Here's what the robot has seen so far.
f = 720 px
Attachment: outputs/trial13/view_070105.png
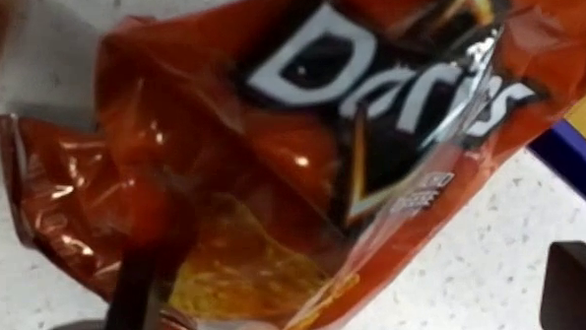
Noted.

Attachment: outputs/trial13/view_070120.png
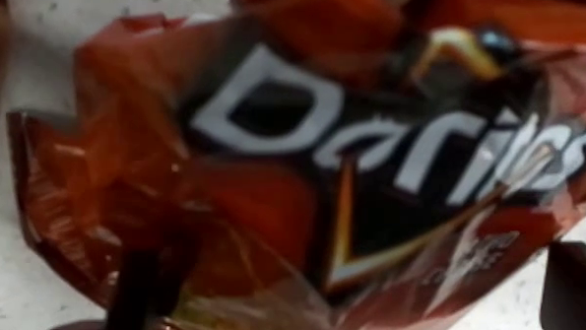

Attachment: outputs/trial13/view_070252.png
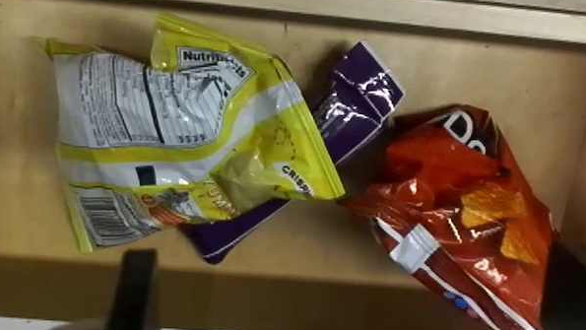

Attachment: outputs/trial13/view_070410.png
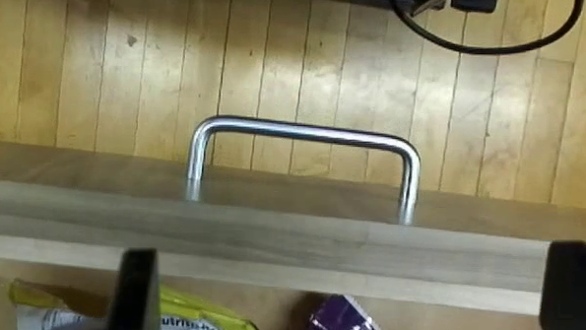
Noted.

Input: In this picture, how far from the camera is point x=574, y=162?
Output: It's 115.1 cm away.
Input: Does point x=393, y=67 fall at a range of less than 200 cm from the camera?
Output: Yes.
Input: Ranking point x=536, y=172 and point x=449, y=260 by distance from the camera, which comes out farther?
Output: My answer is point x=536, y=172.
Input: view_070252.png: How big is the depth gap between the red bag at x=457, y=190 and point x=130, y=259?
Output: 22.1 cm more distance.
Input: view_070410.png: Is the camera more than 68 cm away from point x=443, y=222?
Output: No.
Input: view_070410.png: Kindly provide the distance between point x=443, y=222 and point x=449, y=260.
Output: Best guess: 2.3 cm.
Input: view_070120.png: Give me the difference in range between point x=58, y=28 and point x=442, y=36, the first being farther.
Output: Approximately 5.0 cm.
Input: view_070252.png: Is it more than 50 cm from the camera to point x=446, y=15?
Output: No.
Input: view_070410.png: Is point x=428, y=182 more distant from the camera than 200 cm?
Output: No.
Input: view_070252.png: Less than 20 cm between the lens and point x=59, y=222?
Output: No.
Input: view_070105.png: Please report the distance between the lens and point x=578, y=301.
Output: I'd estimate 15.2 cm.
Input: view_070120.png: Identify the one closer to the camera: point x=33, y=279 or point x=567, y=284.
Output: The nearer one is point x=567, y=284.
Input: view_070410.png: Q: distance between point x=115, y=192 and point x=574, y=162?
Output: I'd say 101.6 cm.
